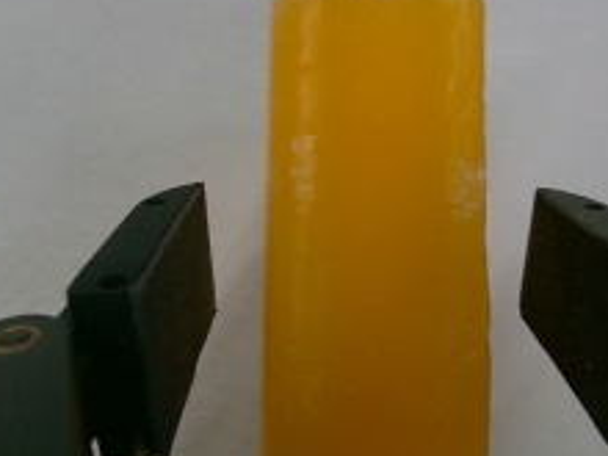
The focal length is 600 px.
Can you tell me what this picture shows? A yellow-orange bar-shaped object with a slightly shiny surface lies on a plain pale surface between two dark gripper fingers.
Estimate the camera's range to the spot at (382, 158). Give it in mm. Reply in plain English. The spot at (382, 158) sits 90 millimeters from the camera.
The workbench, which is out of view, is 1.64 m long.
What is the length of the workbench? 1.64 m
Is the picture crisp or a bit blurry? A bit blurry
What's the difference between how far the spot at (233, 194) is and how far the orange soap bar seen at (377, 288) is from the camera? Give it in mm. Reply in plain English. The distance from the camera to the spot at (233, 194) exceeds that to the orange soap bar seen at (377, 288) by 54 millimeters.
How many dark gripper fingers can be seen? There are two dark gripper fingers.
